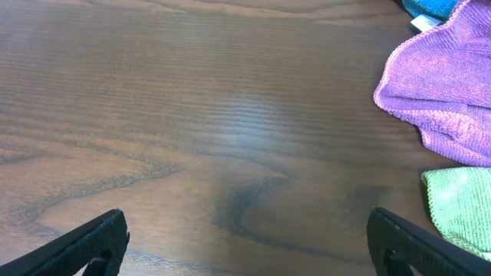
[request] To put the purple cloth near (433,89) dead centre, is aiming the camera a bit more to the left the correct fix?
[reply] no
[request] With 12 o'clock as straight ahead, which is closer to the direction of the purple cloth near (433,89) for a viewer in front of the camera looking back at it: 9 o'clock or 3 o'clock?
[reply] 9 o'clock
[request] When the light green cloth near (459,186) is dragged toward the photo's centre, which side of it leads, left or right?
[reply] left
[request] If one sentence says the light green cloth near (459,186) is not left of centre and another says the light green cloth near (459,186) is not right of centre, which sentence is wrong, the second or the first?
[reply] the second
